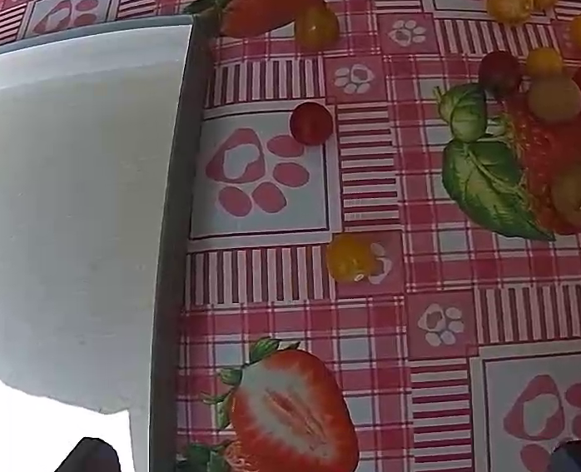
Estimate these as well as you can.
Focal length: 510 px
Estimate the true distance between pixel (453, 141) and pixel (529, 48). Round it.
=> I'd say 8 centimetres.
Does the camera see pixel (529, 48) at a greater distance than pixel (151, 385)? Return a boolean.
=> true
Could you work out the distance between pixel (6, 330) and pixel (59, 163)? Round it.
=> They're about 9 centimetres apart.
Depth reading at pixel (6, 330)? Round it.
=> Maybe 23 centimetres.
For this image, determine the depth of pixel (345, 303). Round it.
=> Estimated at 22 centimetres.
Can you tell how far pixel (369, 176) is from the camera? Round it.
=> Approximately 23 centimetres.
